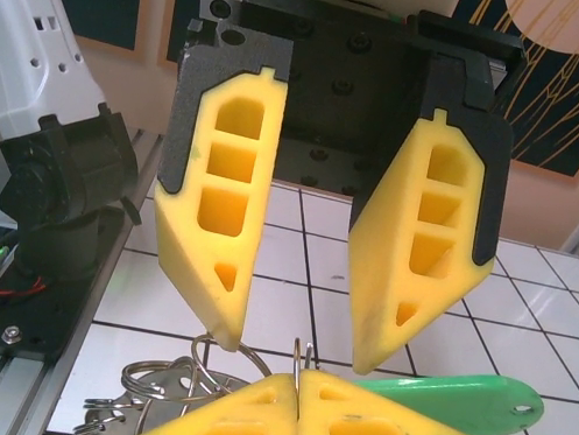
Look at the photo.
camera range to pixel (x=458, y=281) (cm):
11
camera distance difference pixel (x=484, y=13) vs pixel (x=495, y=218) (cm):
49
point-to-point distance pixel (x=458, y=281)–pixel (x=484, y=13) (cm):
61
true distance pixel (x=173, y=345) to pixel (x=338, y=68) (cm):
31
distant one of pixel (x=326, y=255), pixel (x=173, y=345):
pixel (x=326, y=255)
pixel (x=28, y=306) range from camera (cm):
36
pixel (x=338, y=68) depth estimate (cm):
13
